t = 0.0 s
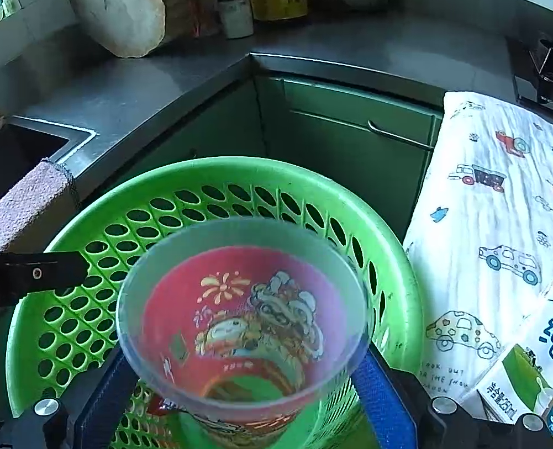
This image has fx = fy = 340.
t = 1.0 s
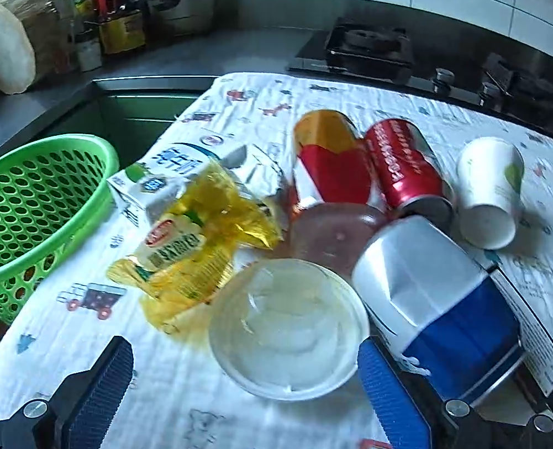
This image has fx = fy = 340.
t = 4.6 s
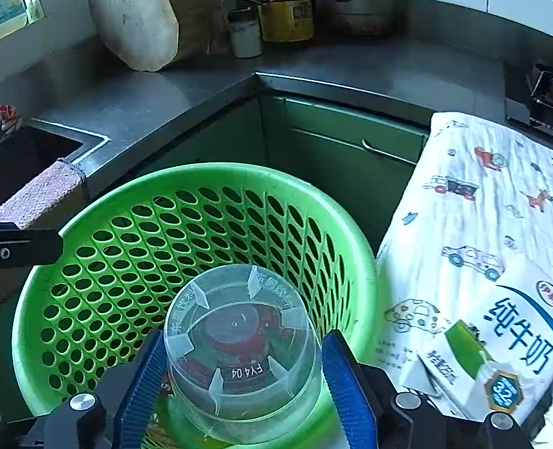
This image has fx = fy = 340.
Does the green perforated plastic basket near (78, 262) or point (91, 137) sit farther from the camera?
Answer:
Point (91, 137).
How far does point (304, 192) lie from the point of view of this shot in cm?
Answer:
27 centimetres.
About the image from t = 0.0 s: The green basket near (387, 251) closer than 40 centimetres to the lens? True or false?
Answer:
True.
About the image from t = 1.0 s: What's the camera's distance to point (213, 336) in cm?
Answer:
18 centimetres.
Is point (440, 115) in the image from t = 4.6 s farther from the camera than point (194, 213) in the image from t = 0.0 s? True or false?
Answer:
True.
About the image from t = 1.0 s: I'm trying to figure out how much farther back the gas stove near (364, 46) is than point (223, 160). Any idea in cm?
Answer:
42 centimetres.
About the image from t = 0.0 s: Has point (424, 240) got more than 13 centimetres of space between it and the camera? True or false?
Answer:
True.
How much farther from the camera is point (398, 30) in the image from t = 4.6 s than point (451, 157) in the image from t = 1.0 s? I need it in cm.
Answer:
44 centimetres.
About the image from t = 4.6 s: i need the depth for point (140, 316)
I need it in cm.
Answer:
35 centimetres.
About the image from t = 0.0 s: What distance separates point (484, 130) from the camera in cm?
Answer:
29 centimetres.
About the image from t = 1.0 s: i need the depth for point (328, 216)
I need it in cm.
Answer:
20 centimetres.
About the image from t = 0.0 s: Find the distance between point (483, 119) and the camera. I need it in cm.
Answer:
31 centimetres.
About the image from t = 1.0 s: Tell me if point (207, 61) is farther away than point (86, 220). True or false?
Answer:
True.
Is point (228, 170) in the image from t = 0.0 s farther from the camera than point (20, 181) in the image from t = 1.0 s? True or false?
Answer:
False.
